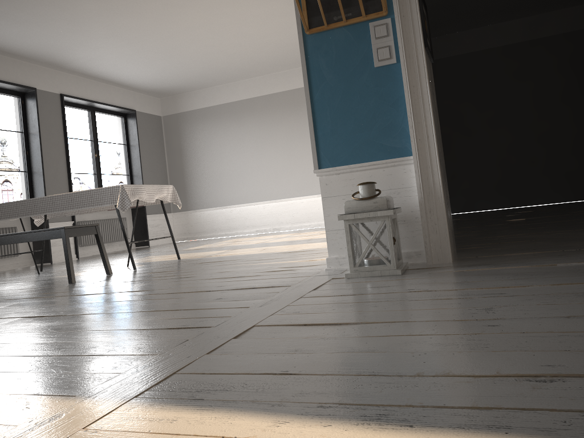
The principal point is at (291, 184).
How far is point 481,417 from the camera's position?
0.84 m

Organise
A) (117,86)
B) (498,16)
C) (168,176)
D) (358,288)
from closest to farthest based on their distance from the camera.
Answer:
(358,288)
(498,16)
(117,86)
(168,176)

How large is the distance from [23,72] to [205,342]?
720 centimetres

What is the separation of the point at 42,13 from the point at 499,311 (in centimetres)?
613

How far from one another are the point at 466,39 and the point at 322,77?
6.30 m

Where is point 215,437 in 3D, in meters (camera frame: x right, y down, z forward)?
(-0.13, 0.44, 0.88)

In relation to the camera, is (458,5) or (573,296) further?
(458,5)

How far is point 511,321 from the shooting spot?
55.2 inches

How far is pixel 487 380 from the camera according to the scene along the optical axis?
1.00 meters

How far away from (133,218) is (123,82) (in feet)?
8.32

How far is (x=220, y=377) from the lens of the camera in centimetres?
121

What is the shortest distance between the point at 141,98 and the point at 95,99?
1.32 metres

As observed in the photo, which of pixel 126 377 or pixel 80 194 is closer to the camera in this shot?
pixel 126 377

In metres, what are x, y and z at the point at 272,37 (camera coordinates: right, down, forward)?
(-0.30, -2.22, 7.65)

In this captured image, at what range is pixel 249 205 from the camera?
9.78 meters

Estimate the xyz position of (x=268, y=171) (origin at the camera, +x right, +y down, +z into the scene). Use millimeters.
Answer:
(-453, -251, 9650)

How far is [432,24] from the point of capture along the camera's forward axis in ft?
25.9

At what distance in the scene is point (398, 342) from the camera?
1.33m

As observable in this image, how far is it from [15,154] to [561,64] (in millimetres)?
45118

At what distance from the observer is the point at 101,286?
11.6 ft

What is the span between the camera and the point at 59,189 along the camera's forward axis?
773 cm

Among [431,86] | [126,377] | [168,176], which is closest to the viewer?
[126,377]

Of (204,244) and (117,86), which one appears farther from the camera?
(117,86)
